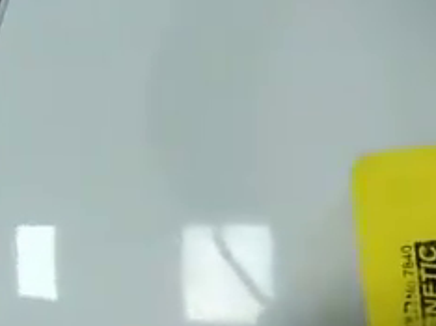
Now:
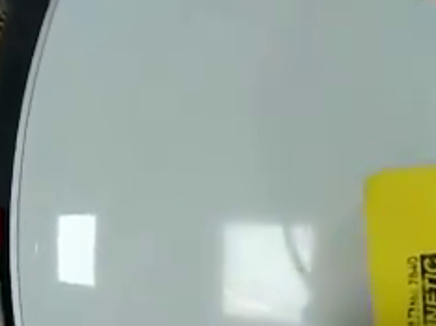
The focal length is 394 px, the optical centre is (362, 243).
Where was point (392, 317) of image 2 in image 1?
[387, 312]
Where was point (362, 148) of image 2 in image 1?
[341, 132]
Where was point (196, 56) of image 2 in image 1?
[157, 43]
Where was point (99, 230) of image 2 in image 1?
[60, 239]
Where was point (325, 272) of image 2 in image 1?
[302, 271]
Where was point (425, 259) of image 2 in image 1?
[420, 247]
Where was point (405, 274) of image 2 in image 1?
[399, 265]
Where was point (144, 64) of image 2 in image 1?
[101, 55]
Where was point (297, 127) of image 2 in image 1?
[268, 113]
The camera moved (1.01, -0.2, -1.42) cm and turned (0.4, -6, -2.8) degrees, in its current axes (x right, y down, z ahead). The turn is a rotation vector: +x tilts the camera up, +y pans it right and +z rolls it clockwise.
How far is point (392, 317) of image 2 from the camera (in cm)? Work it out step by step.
Match in image 1: (387, 312)
Lens distortion: small
With the camera's turn undone = (387, 312) rotated by (-0.4, 6, 2.8) degrees = (425, 318)
Shift in x = 425 − 392 = 33 px
Pixels from centre = 425 − 362 = 63 px
Depth = (focal length × move right − pixels from centre × move ahead) ÷ shift = (394 × 1.01 − 63 × (-1.42)) ÷ 33 = (397.94 − (-89.46)) ÷ 33 = 487.4 ÷ 33 = 14.8 cm
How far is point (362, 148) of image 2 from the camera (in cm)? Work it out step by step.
Match in image 1: (341, 132)
Lens distortion: small
With the camera's turn undone = (341, 132) rotated by (-0.4, 6, 2.8) degrees = (388, 135)
Shift in x = 388 − 362 = 26 px
Pixels from centre = 388 − 362 = 26 px
Depth = (focal length × move right − pixels from centre × move ahead) ÷ shift = (394 × 1.01 − 26 × (-1.42)) ÷ 26 = (397.94 − (-36.92)) ÷ 26 = 434.86 ÷ 26 = 16.7 cm
